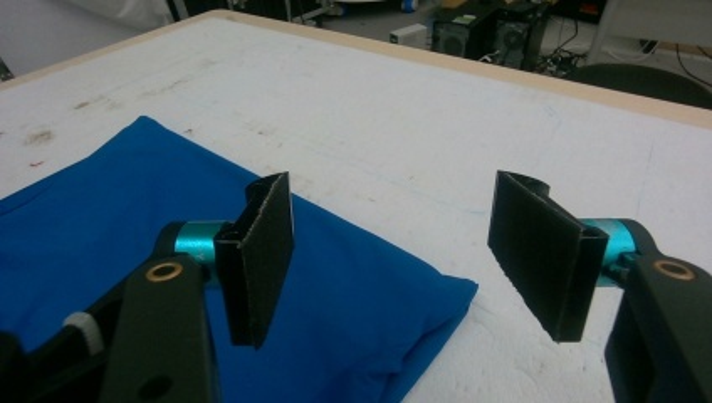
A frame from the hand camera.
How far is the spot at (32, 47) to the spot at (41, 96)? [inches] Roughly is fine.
56 inches
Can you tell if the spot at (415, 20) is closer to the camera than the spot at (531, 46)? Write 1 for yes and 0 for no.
0
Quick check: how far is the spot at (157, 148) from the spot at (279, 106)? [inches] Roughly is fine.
5 inches
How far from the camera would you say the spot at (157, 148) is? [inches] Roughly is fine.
13 inches
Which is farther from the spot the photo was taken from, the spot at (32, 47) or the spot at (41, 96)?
The spot at (32, 47)
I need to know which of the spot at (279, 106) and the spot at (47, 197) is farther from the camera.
The spot at (279, 106)
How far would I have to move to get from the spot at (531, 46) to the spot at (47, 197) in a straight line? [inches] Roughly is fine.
68 inches
